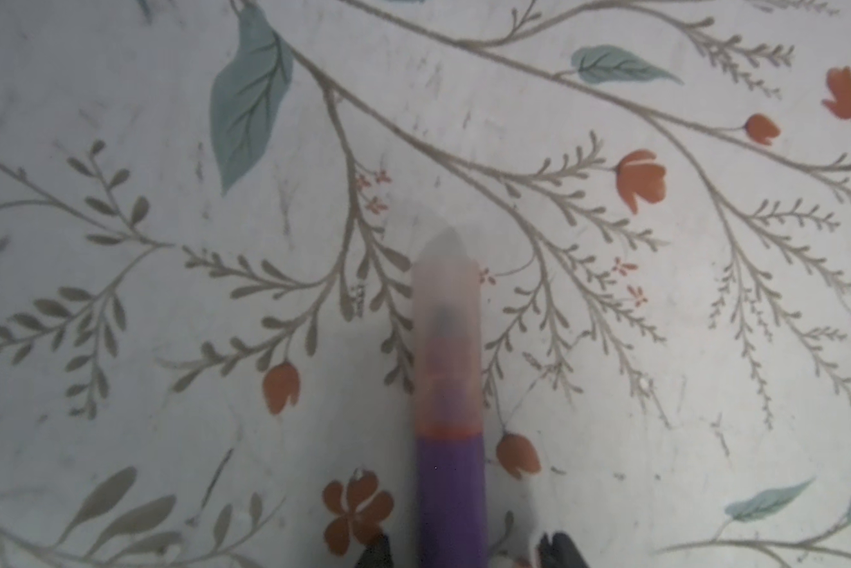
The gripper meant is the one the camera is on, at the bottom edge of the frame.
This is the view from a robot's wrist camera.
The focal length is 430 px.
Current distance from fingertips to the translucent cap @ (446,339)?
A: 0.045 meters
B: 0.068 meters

A: 0.045 meters

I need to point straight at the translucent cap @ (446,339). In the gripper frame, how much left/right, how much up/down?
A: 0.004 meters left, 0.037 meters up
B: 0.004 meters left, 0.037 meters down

A: 0.004 meters left, 0.037 meters up

